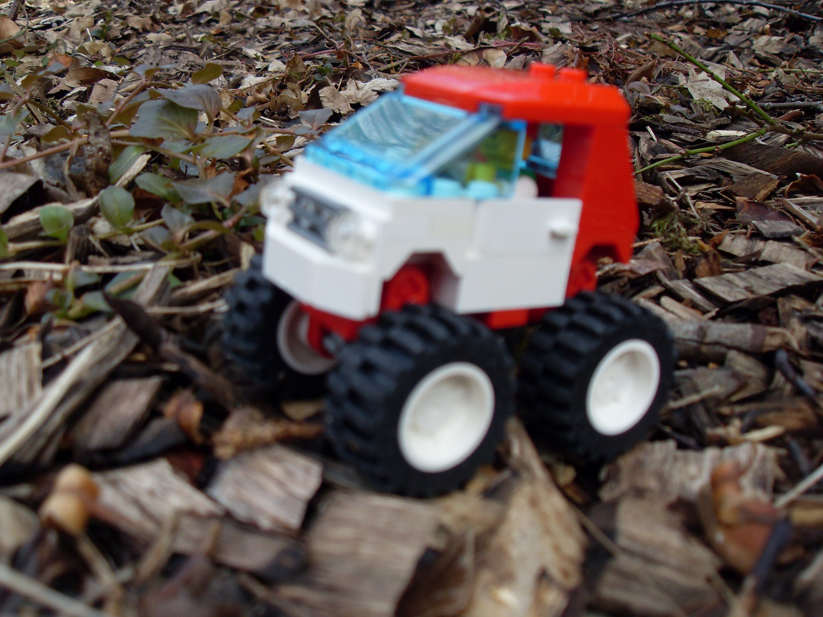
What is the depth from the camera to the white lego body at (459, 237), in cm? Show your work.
Opposite edges: (265, 231), (568, 276)
Real size parallel to the image plane ≈ 5.4 cm
Size in the image = √((568 - 265)² + (276 - 231)²) = 306 px
Focal length ≈ 880 px
Distance = focal length × real size / size in the image = 880 × 5.4 / 306 = 15.5 cm
